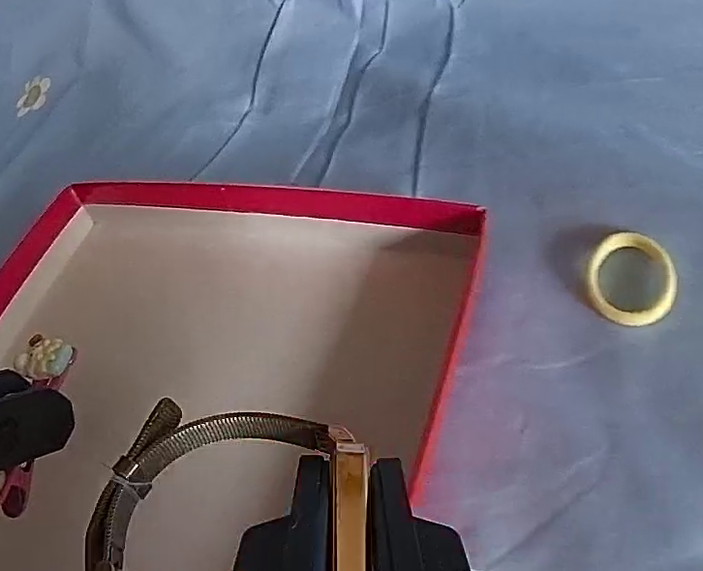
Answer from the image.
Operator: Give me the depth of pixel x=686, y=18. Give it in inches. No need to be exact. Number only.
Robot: 12
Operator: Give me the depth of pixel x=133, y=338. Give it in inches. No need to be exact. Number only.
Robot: 9
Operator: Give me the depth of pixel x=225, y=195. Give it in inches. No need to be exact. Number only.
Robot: 10
